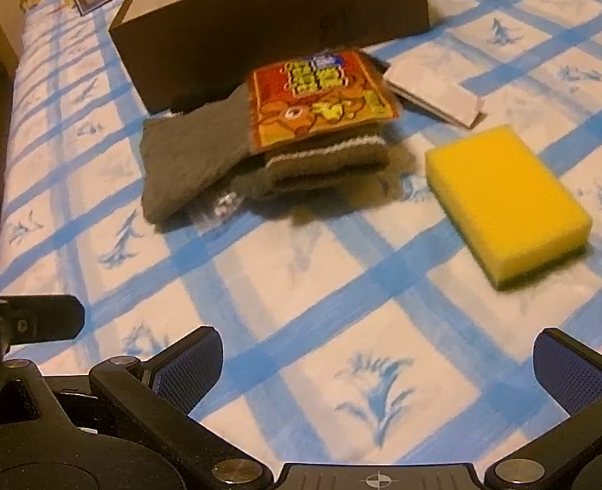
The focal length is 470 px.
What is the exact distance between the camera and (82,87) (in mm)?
657

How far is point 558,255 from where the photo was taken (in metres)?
0.27

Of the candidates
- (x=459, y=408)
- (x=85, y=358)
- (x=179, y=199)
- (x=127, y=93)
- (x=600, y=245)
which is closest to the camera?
(x=459, y=408)

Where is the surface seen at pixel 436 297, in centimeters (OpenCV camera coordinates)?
(8.4, 3.4, 29.1)

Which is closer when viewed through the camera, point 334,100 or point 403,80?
point 334,100

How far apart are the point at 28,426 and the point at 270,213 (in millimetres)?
317

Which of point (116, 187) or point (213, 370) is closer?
point (213, 370)

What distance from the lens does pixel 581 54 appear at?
40.1 centimetres

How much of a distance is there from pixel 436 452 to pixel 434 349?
0.06 meters

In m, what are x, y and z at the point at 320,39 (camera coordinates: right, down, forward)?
(0.016, -0.221, 0.489)

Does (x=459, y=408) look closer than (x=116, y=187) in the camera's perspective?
Yes

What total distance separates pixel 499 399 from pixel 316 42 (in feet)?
1.33

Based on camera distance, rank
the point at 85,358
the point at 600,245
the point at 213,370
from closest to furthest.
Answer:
1. the point at 213,370
2. the point at 600,245
3. the point at 85,358

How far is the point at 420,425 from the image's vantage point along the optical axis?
244 millimetres

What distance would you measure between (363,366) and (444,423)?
0.196ft

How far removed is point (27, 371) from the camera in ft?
0.27

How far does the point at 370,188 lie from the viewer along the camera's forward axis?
366 mm

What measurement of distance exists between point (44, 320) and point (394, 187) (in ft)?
0.88

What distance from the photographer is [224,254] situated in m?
0.36

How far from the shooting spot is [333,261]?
33.3cm

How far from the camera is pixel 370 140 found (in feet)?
1.08

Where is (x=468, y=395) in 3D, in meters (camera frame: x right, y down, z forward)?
(0.089, 0.084, 0.245)

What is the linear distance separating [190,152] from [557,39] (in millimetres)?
392
